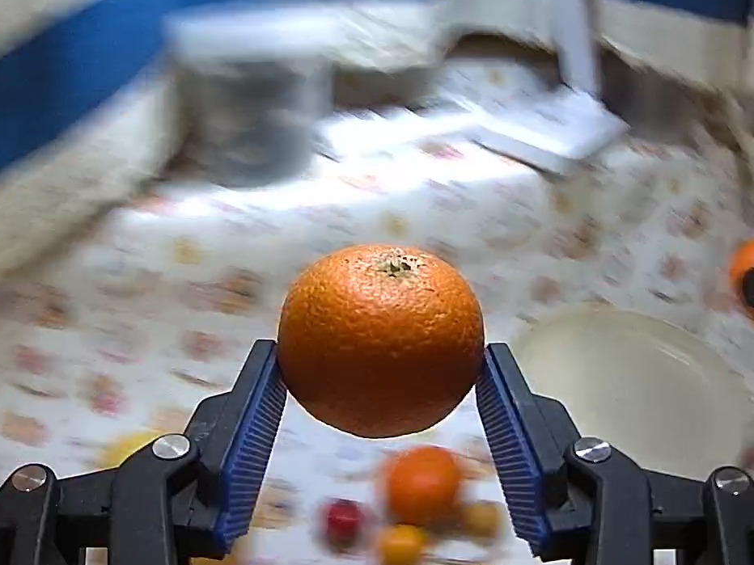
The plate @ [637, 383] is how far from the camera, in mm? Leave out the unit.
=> 322
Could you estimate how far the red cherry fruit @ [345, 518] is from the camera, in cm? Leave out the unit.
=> 22.6
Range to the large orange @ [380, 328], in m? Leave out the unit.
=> 0.096
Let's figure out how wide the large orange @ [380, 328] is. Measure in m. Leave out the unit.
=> 0.045
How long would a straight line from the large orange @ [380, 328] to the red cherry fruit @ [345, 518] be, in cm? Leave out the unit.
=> 18.6
